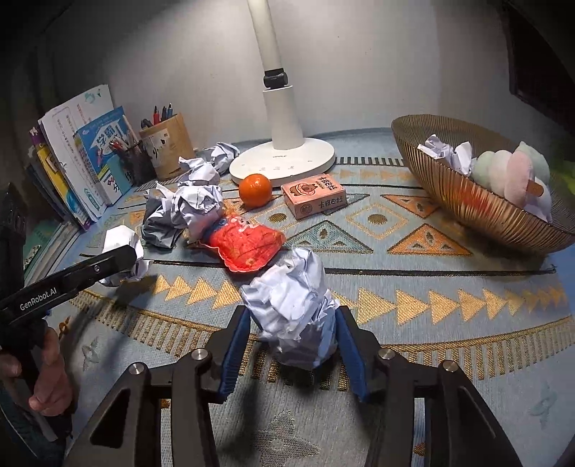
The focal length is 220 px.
Q: farther from camera: the point at column 228, row 155 than the point at column 202, row 404?
A: yes
Q: Give me the depth of the point at column 400, row 322. In m, please.
A: 0.130 m
Q: Tell me if the point at column 294, row 78 is nearer to the camera than 0.2 m.
A: no
Q: So how far away from us is the point at column 287, row 177 in this picture in m?
A: 0.257 m
Q: Guess how far the point at column 390, row 164 is from the lens. In m, please.
A: 0.278 m
Q: What's the camera depth reading for the point at column 300, row 174 in m?
A: 0.257 m
Q: What's the spatial distance between the point at column 202, row 404 and the point at column 390, row 164 in m?
A: 0.334 m
